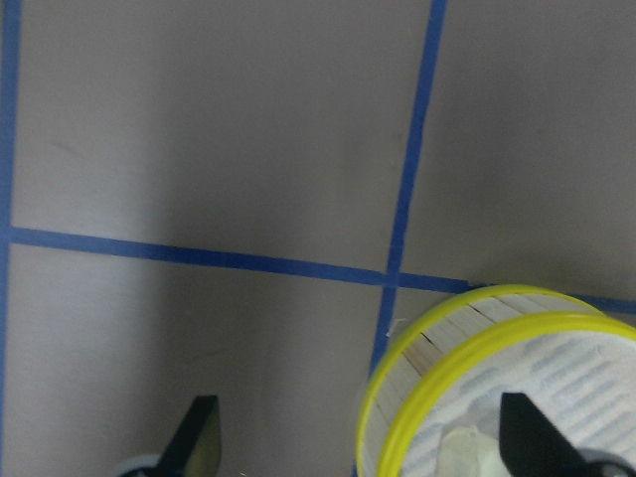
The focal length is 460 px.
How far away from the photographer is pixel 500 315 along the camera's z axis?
0.31 metres

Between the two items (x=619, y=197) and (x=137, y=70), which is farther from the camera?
(x=619, y=197)

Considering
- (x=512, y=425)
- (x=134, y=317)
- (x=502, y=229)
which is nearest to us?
(x=512, y=425)

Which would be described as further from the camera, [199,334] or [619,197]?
[619,197]

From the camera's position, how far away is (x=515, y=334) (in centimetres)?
28.4

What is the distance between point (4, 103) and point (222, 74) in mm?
127

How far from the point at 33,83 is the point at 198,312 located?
0.17 metres

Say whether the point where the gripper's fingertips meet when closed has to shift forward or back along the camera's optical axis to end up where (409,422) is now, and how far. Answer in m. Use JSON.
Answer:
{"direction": "forward", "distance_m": 0.113}

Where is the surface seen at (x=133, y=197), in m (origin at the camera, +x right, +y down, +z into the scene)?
(-0.117, -0.025, 0.285)

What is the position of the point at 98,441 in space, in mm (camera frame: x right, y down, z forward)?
(-148, 136, 304)

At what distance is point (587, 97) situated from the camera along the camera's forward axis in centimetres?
31.3

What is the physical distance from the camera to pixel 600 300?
1.106ft

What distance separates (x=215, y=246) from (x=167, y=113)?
8.7cm

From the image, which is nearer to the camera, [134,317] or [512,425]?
[512,425]

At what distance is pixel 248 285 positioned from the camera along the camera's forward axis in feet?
0.99

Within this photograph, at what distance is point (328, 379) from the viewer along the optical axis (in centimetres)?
31.8

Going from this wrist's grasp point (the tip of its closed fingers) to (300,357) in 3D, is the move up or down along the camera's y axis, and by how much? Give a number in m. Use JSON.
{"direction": "down", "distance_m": 0.023}

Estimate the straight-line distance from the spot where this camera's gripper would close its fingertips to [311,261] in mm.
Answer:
152

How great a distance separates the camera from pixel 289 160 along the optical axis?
294mm

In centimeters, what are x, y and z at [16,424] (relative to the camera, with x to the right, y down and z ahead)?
(-19.8, 12.1, 29.6)

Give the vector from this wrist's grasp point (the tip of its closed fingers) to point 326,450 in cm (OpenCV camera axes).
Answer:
(-0.9, 9.3, 16.5)

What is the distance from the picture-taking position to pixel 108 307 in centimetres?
29.3

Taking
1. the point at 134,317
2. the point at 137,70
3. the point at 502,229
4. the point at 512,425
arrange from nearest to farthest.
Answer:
the point at 512,425 → the point at 137,70 → the point at 134,317 → the point at 502,229

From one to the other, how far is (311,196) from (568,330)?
185mm

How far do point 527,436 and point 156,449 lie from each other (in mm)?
265

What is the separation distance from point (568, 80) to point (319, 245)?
20.2 cm

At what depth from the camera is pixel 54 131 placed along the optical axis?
0.27m
